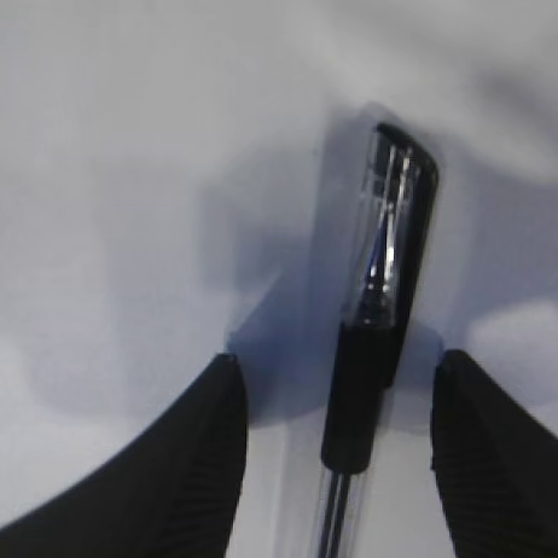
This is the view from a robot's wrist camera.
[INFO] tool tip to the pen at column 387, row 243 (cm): 3
